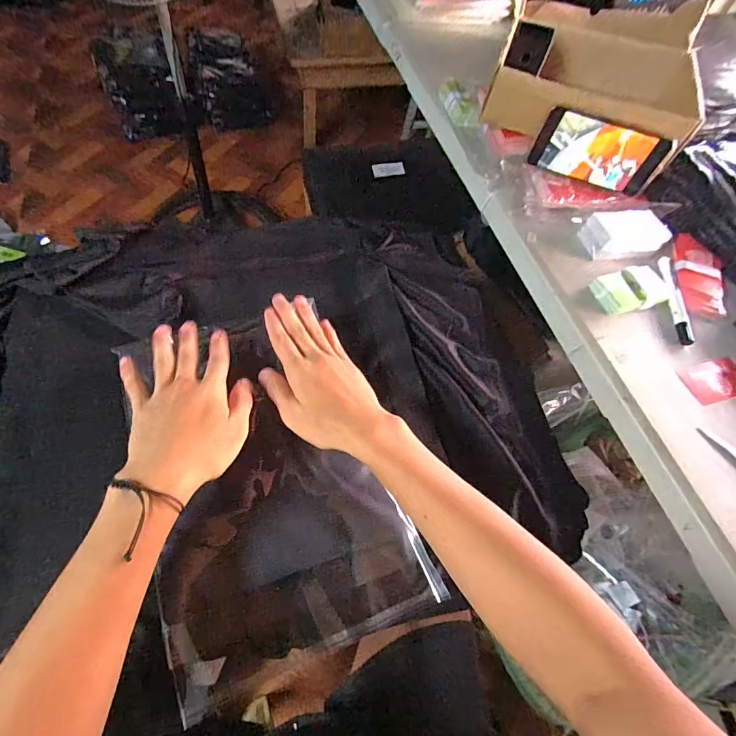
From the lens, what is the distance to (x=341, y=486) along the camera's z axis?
40.5 cm

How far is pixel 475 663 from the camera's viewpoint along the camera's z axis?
0.48 meters

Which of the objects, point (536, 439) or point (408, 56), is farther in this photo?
point (408, 56)

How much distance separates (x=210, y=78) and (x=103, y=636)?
207.6 centimetres

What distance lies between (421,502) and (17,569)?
1.162 ft

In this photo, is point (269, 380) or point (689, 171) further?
point (689, 171)

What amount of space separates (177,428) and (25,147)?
2.04 meters

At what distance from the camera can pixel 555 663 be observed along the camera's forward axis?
0.28 m

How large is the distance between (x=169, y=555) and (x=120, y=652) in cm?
8.3

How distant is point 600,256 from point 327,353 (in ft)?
1.38

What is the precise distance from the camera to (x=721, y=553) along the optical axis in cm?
40.7

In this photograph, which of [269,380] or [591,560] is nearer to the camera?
[269,380]

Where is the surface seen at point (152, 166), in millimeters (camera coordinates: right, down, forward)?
(-917, -844, 1671)

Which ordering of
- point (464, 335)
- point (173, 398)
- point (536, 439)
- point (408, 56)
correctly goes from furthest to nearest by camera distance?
point (408, 56), point (464, 335), point (536, 439), point (173, 398)

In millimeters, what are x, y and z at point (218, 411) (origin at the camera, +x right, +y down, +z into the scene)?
(-129, 39, 334)

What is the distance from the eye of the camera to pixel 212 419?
327 mm

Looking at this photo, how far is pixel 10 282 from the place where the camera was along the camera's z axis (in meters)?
0.45

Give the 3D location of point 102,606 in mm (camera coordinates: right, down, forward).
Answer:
(-170, 153, 235)

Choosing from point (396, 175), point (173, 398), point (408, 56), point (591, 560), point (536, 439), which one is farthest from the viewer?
point (396, 175)

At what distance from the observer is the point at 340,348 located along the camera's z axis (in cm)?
44.6

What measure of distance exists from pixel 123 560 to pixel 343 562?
0.652 ft

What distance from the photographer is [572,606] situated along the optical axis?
29.3 cm

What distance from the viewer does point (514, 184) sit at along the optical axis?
621 millimetres
